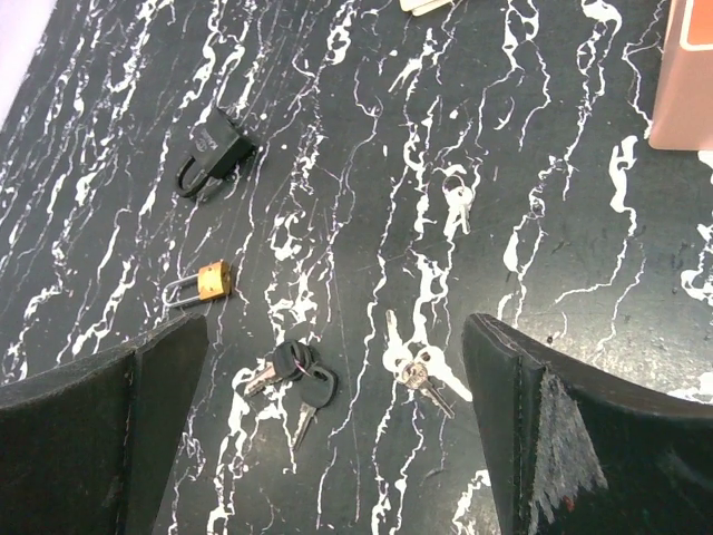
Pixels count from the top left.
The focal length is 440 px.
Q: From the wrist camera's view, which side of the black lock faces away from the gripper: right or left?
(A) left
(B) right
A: A
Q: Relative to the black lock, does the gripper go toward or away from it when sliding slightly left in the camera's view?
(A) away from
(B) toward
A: B
